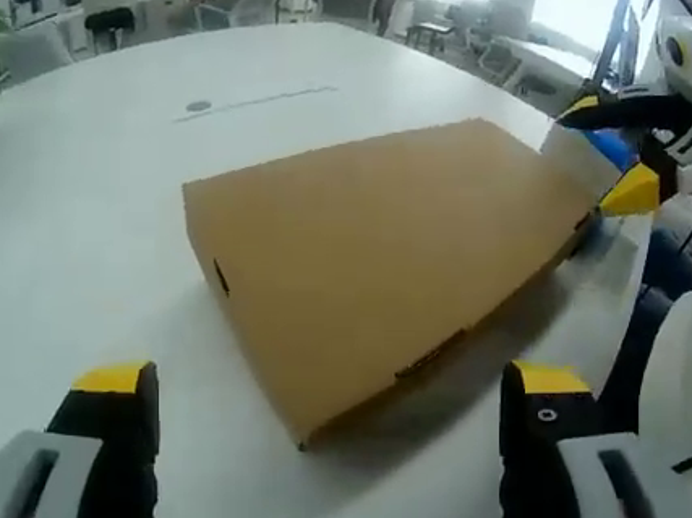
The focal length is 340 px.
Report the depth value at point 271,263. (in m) Approximately 0.158 meters.
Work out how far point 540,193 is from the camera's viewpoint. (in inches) That's 9.2 inches.
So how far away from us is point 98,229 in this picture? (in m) It's roughly 0.265 meters from the lens.
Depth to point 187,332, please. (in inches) About 8.7 inches.
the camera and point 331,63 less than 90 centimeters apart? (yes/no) yes
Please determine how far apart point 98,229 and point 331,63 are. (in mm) About 589 millimeters, straight-line.
